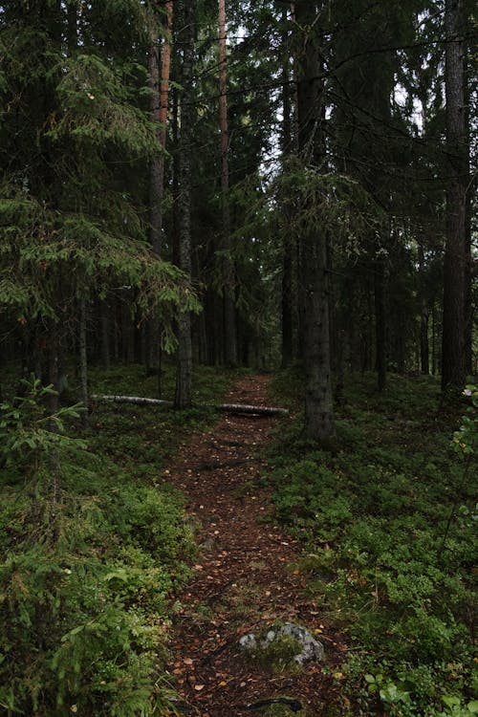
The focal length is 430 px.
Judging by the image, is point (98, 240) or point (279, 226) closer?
point (98, 240)

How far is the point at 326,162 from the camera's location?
7.76 metres

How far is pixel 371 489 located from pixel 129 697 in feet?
16.1

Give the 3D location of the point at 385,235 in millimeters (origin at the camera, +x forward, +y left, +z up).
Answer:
(7957, -2689, 2251)

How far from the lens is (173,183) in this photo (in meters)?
20.6

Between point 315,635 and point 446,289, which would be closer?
point 315,635

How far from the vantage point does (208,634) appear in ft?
14.6

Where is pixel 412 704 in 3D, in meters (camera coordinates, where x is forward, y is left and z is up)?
(3.45, -1.38, -2.75)

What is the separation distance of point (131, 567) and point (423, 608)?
10.5 feet

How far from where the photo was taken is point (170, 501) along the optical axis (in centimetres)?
698

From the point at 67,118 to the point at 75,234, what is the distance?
138 cm

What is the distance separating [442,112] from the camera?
14.8 m

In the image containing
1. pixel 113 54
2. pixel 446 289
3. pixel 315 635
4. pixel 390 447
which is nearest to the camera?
pixel 315 635

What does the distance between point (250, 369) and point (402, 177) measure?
1331cm

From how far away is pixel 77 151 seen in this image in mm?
5645

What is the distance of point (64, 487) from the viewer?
420 cm

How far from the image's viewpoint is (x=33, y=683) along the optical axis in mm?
2799

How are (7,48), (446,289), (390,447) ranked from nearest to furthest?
(7,48), (390,447), (446,289)

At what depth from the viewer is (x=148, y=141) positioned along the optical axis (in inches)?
221

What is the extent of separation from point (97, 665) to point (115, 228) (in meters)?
4.94

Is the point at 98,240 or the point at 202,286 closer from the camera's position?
the point at 98,240

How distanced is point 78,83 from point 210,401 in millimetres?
9643

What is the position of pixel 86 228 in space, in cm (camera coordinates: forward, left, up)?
(514, 180, 154)
